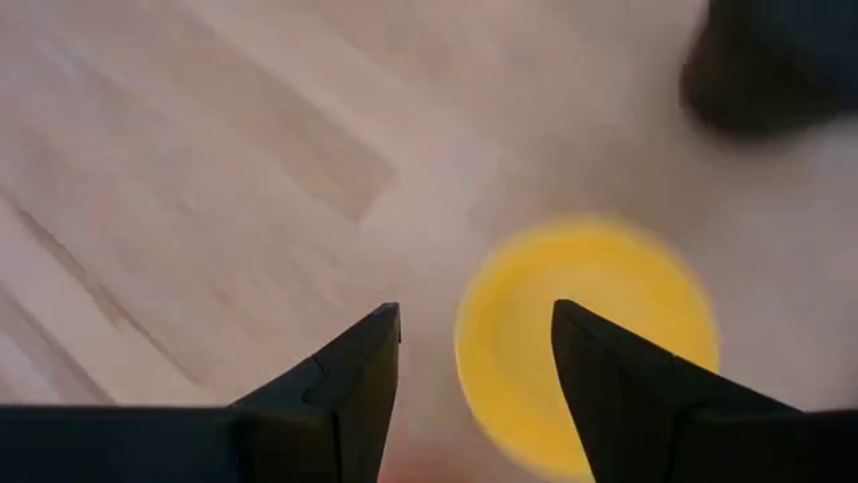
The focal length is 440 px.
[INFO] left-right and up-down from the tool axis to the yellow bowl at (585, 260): 2.6 in to the right / 1.1 in down
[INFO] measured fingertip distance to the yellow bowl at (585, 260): 5.0 in
